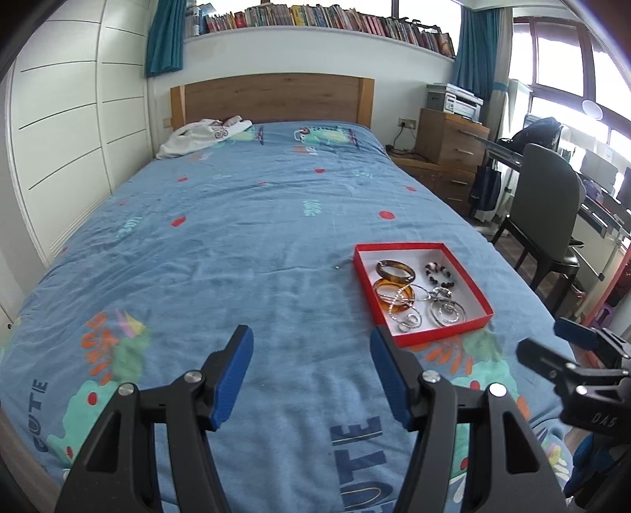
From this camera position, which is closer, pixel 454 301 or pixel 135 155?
pixel 454 301

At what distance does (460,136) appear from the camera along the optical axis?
1388mm

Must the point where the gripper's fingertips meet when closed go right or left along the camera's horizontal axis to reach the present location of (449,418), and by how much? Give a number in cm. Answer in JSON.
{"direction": "right", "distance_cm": 4.0}

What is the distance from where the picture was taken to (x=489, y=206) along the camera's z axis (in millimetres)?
1474

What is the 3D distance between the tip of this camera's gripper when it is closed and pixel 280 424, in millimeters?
184

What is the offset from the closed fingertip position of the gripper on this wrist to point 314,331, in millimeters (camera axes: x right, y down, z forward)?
(3, 59, 203)

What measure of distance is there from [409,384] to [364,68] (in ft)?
6.79

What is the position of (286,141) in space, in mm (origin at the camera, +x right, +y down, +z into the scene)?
(-148, -720, 1270)

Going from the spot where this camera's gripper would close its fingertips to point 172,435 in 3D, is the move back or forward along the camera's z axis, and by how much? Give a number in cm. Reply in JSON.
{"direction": "back", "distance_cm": 8.5}

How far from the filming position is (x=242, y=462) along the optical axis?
7.56 inches

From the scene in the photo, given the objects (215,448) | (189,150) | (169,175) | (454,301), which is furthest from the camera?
(189,150)

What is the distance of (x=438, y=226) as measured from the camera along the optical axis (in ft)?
1.94

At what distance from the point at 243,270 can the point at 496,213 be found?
2066mm

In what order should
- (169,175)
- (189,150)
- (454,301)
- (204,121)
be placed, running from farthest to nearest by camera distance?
(204,121) → (189,150) → (169,175) → (454,301)

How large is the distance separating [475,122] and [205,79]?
2109 millimetres

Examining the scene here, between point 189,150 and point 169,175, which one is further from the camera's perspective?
point 189,150

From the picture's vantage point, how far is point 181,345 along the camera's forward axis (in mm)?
301

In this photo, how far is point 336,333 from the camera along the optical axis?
32.9 centimetres

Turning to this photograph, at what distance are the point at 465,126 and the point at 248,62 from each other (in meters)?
1.70

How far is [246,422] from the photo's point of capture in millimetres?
233

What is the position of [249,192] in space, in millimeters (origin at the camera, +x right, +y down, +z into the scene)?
(-188, -219, 689)

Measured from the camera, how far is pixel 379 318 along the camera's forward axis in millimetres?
332

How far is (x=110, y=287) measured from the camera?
0.36 m

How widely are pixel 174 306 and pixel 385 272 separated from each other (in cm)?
36.5

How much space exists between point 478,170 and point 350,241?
1576mm

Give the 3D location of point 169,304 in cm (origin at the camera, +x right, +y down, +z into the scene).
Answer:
(-23.9, 6.6, 35.0)

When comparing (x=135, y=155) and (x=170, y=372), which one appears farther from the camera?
(x=135, y=155)
